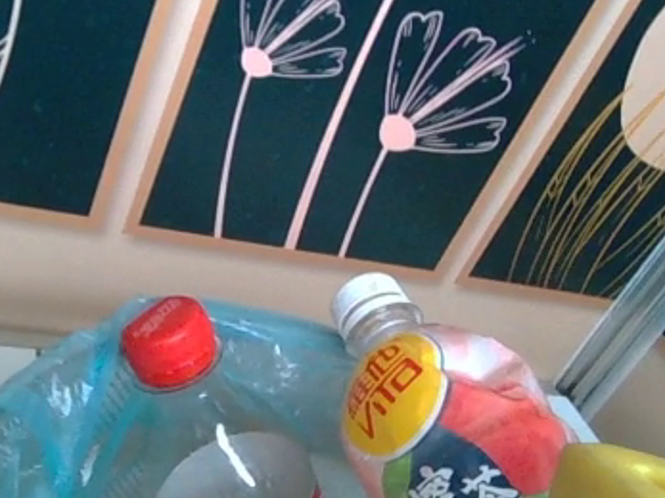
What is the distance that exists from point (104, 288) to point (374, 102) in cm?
28.5

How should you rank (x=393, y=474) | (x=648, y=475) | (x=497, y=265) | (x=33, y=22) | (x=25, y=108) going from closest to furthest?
(x=648, y=475)
(x=393, y=474)
(x=33, y=22)
(x=25, y=108)
(x=497, y=265)

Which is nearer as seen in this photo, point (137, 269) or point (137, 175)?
point (137, 175)

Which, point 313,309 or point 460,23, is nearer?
point 460,23

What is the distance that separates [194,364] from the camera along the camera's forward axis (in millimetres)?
247

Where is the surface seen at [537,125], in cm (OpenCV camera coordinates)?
(18.3, -11.2, 71.1)

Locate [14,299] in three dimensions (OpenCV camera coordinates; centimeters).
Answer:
(-27.5, 4.5, 63.1)

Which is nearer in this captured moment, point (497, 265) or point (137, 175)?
point (137, 175)

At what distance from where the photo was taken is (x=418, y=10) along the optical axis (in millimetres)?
595

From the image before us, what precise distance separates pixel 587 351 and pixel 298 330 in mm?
717

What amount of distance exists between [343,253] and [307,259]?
36 mm

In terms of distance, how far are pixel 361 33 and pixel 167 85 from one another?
0.156 metres

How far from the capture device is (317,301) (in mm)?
755

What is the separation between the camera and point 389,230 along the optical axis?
28.75 inches

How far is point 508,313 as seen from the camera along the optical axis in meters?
0.863

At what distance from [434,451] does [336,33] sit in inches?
16.35

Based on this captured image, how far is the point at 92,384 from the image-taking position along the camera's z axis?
9.51 inches

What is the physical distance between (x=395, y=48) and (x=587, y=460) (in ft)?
1.806

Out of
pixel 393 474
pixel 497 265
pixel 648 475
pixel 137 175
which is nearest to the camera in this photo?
pixel 648 475

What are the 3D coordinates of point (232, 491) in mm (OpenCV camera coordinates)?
(-35, 85, 268)

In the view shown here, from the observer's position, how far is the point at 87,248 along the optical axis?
0.624 m

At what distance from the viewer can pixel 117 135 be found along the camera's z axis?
22.50 inches

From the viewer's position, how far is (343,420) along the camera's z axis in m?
0.265
